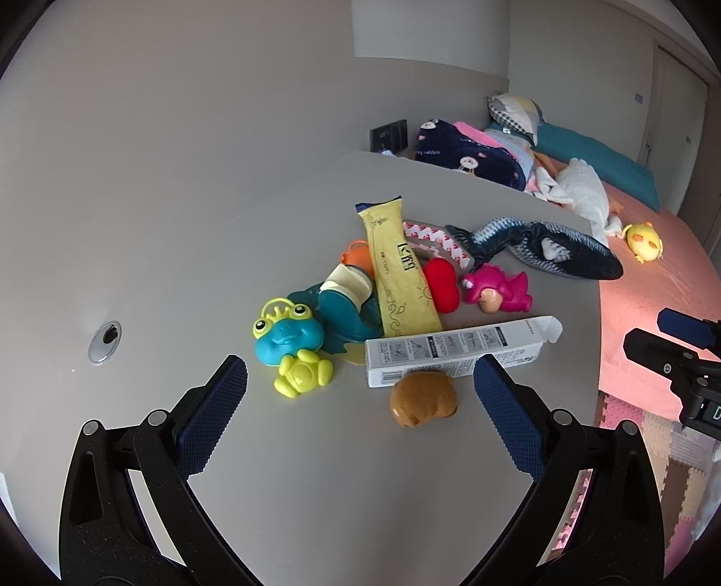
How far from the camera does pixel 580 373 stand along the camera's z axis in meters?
0.185

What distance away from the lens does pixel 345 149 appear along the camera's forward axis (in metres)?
0.528

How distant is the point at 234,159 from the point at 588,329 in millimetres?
491

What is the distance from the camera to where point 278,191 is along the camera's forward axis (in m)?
0.435

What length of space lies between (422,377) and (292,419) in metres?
0.098

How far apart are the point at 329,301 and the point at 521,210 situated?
13.39 inches

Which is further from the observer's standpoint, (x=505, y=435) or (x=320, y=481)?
(x=320, y=481)

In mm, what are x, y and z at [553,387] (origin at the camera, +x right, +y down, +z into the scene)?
(159, 84, 181)

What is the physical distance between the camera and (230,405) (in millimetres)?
88

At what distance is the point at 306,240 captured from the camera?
331mm

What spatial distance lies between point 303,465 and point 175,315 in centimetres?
21.0

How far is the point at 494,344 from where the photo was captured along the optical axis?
18.7cm

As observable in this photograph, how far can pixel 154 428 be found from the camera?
0.185ft

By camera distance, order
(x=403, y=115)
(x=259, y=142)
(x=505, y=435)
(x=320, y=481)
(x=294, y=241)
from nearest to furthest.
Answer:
1. (x=505, y=435)
2. (x=320, y=481)
3. (x=294, y=241)
4. (x=259, y=142)
5. (x=403, y=115)

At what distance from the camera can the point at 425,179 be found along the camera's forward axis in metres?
0.446

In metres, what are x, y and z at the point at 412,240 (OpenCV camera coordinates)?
(0.050, -0.047, 0.274)

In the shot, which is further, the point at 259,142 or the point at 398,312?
the point at 259,142
